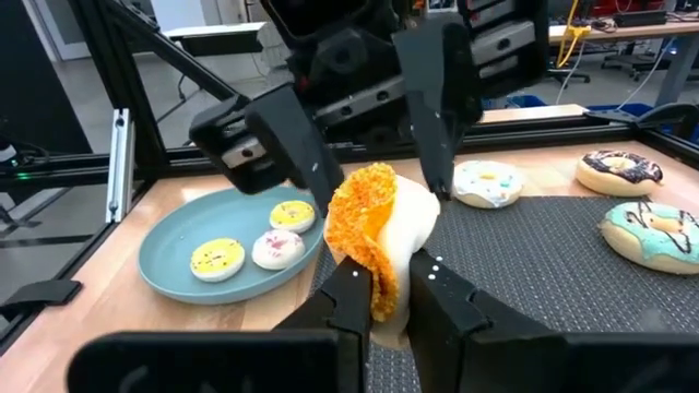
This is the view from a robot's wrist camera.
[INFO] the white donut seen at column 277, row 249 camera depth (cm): 32.6
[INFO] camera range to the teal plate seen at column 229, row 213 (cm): 41.1
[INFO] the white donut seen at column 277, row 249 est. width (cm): 4.8
